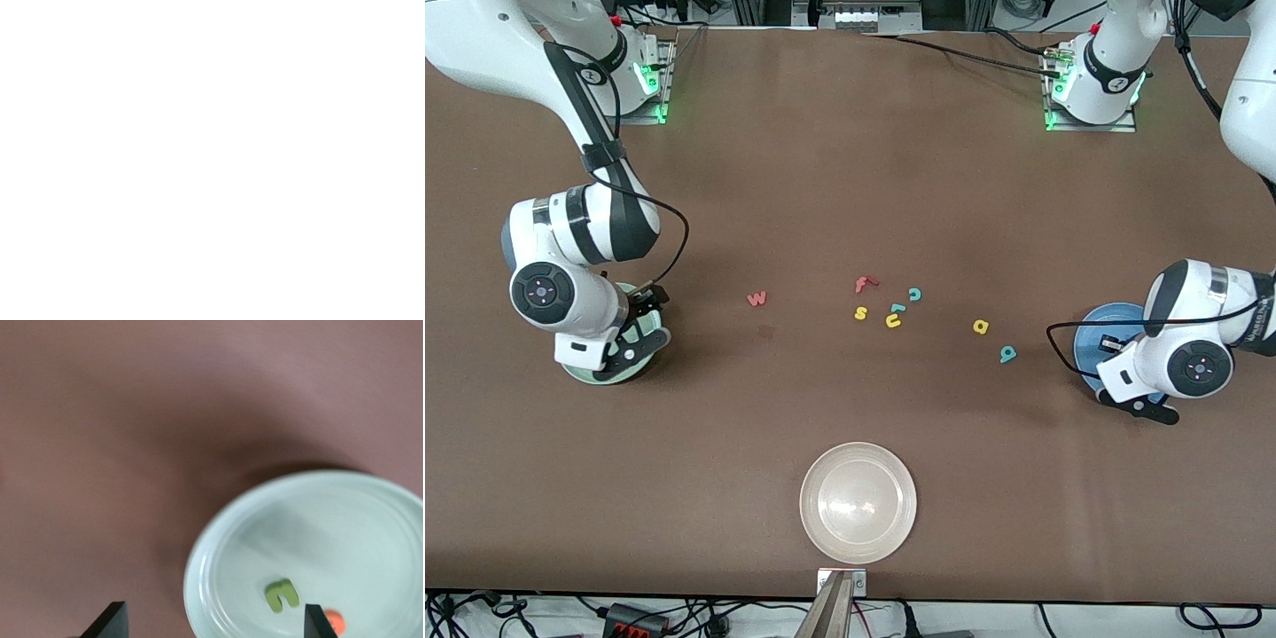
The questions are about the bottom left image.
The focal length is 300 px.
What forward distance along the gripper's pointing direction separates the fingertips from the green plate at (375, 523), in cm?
That'd be 5.8 cm.

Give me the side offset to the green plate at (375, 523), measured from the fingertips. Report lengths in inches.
Roughly 4.4 in to the right.

